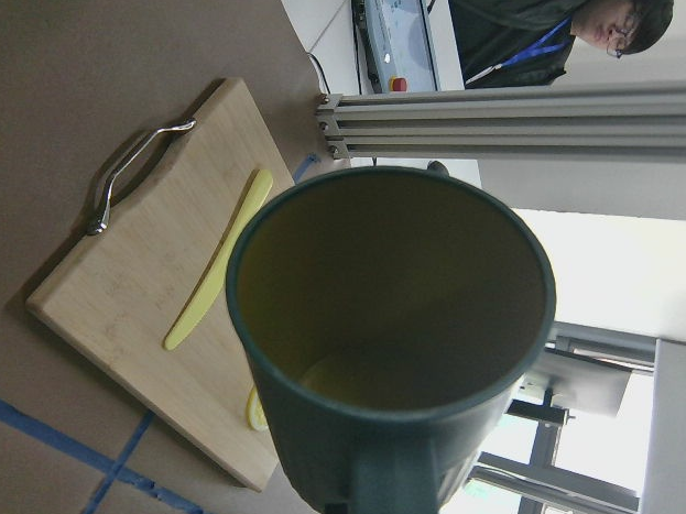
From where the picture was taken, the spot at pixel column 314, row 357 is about seven inches away.
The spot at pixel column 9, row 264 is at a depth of twelve inches.
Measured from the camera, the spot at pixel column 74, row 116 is thirteen inches away.
